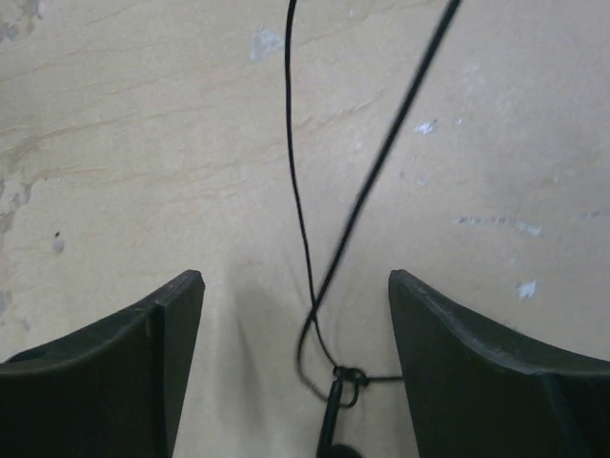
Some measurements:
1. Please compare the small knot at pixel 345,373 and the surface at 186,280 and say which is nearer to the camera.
surface at 186,280
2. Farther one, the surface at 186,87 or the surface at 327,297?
surface at 186,87
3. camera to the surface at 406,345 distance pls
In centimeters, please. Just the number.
13
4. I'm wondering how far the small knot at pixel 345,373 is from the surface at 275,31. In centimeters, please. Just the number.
15
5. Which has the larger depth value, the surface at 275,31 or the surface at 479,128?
surface at 275,31
